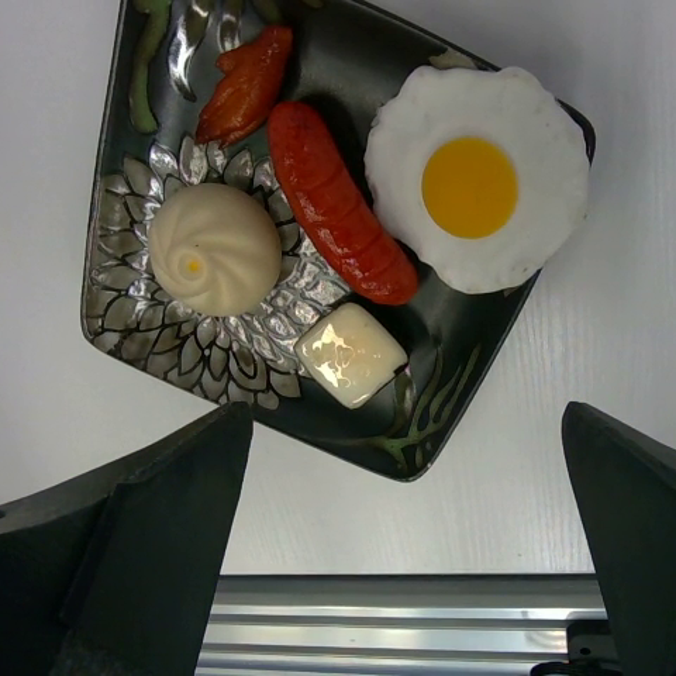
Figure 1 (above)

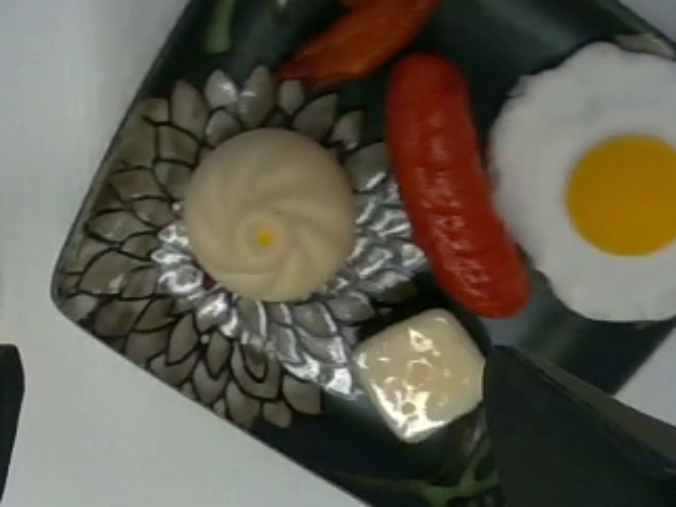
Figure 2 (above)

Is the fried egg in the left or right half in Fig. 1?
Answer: right
